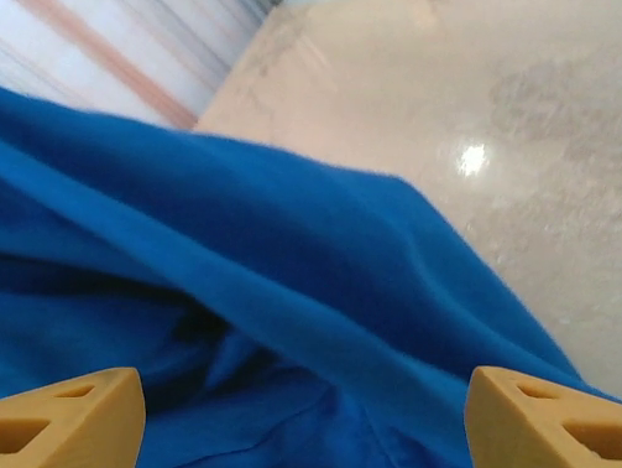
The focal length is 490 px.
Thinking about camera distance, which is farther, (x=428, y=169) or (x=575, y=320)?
(x=428, y=169)

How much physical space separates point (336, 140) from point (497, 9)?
0.666 ft

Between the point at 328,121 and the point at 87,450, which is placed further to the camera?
the point at 328,121

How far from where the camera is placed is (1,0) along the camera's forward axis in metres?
0.589

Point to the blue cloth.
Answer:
(280,255)

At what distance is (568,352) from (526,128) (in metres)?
0.181

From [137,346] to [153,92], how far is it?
2.262ft

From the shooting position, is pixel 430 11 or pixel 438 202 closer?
pixel 438 202

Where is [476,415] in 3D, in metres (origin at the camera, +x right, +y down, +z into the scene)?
(0.031, 0.033, 0.092)

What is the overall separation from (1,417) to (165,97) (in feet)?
2.458

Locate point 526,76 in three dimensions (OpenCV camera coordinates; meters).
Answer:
(0.184, -0.135, 0.413)

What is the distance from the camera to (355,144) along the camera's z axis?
0.501m

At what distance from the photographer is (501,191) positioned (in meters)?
0.377

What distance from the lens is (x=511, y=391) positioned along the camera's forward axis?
0.081 m

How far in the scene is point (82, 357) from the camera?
0.415 feet

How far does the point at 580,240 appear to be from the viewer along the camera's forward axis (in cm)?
32.5

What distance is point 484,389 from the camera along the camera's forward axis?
8.7cm

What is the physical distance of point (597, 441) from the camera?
7.5 centimetres
